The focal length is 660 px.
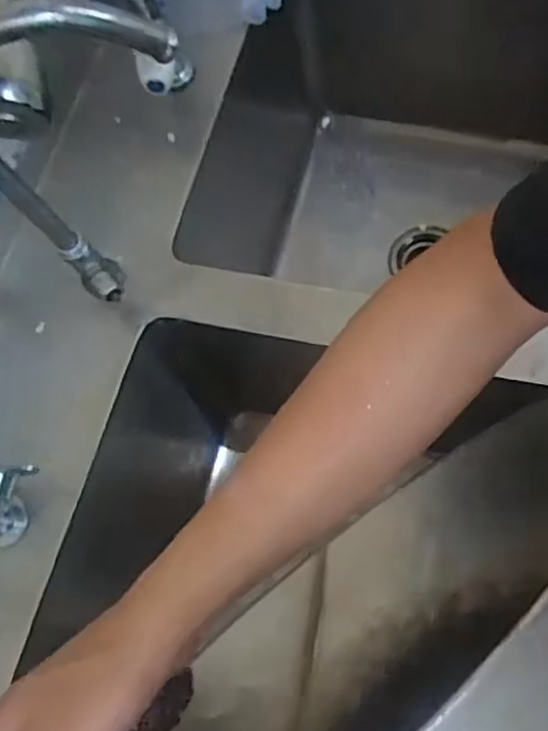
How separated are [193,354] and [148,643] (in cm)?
45.8

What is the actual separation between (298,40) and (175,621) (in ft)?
2.997

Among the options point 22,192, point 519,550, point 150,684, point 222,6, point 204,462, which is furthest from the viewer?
point 204,462

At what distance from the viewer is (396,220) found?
101.0 cm

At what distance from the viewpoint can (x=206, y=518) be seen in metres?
0.334

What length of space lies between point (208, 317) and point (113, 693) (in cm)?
40.9

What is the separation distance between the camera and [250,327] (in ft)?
2.177

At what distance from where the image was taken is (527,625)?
238 mm

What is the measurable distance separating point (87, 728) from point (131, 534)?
619 millimetres

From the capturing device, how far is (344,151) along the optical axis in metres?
1.062

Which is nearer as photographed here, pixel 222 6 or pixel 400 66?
pixel 222 6

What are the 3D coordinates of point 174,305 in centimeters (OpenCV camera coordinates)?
(-8.8, -5.4, 67.6)

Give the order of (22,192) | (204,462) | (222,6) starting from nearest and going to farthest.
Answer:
(22,192) → (222,6) → (204,462)

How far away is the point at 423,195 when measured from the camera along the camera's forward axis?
3.335ft

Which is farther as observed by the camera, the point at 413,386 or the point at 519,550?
the point at 519,550

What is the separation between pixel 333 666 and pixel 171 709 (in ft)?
1.083

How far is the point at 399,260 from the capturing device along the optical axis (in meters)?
0.980

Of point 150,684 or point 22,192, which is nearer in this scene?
point 150,684

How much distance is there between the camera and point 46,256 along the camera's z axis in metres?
0.709

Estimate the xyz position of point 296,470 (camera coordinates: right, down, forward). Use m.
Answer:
(0.014, 0.055, 0.338)

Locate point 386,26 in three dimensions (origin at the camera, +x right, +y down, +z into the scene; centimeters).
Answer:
(16.6, -46.7, 94.0)

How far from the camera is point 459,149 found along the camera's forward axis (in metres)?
1.011
